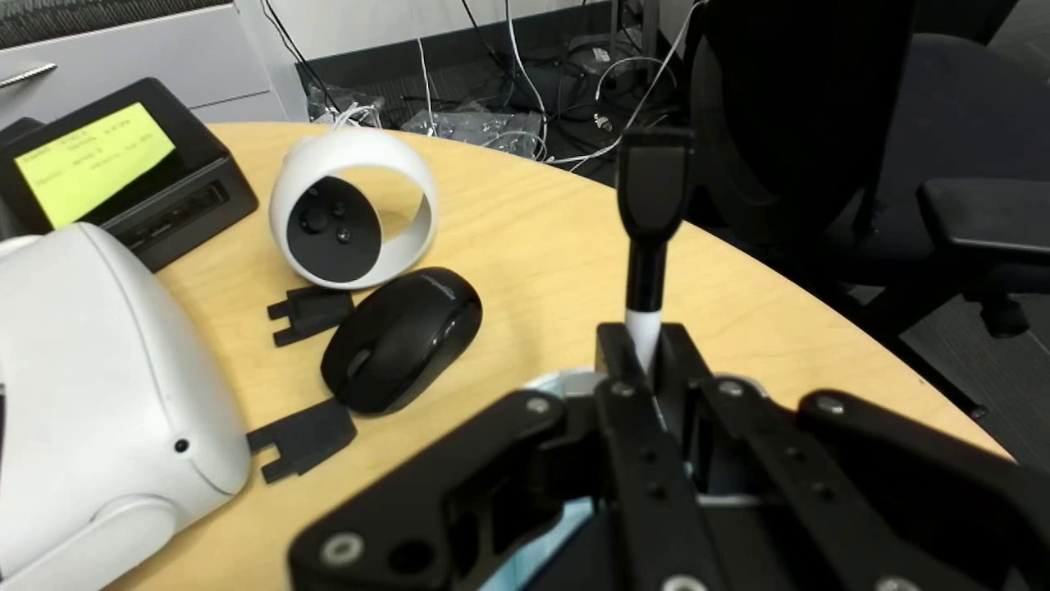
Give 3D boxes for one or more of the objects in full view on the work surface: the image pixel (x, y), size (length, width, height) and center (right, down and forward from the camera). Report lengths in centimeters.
1. black computer mouse: [405, 333], [8.9, 5.5, 3.1], [-6.5, 2.6, 33.0] cm

